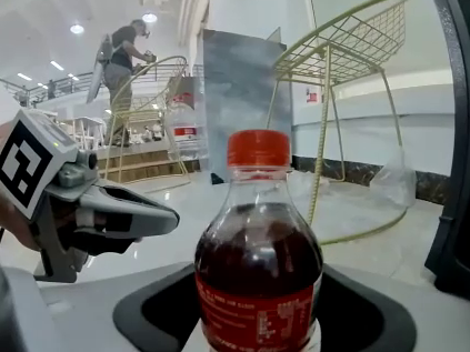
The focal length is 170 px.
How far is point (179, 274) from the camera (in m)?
0.078
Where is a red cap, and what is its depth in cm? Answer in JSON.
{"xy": [258, 147], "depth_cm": 7.8}
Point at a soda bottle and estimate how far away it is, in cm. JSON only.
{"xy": [258, 255], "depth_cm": 6.5}
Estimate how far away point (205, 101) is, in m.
0.741
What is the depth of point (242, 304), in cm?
6.1
